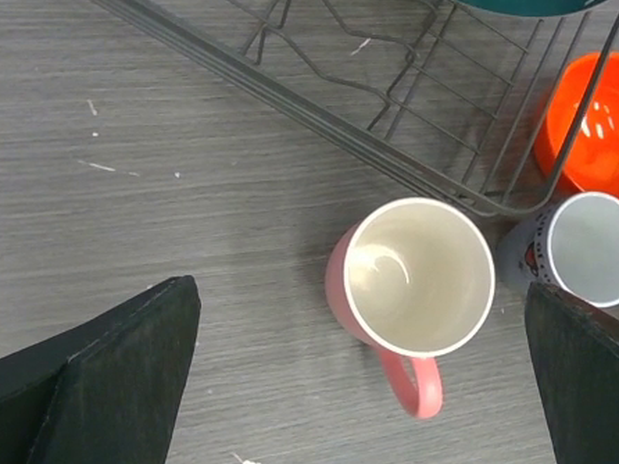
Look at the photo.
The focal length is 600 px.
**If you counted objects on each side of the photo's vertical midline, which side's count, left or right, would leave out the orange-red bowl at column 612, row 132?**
left

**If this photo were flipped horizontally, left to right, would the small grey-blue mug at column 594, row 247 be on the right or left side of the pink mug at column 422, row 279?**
left

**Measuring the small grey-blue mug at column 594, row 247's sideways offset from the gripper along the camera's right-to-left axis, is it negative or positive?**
negative

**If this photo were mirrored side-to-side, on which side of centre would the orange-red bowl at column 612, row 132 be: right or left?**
left

